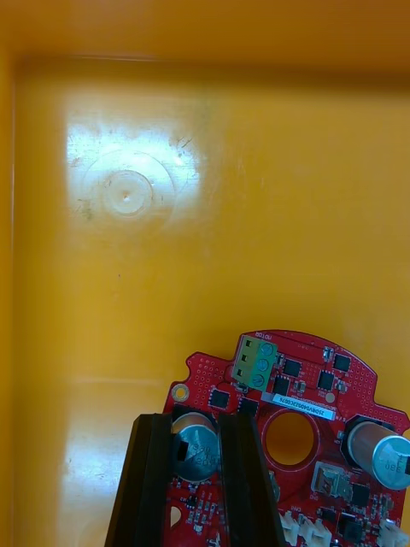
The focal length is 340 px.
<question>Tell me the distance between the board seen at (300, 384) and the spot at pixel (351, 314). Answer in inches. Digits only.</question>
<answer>1.7</answer>
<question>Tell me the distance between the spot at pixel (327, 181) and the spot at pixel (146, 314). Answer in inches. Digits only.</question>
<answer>3.7</answer>
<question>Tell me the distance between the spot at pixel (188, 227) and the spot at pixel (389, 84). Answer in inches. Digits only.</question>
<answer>4.0</answer>
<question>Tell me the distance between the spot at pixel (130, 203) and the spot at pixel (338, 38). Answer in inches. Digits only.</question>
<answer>4.1</answer>
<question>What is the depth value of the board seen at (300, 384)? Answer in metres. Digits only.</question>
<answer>0.116</answer>
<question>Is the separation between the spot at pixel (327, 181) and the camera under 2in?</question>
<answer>no</answer>
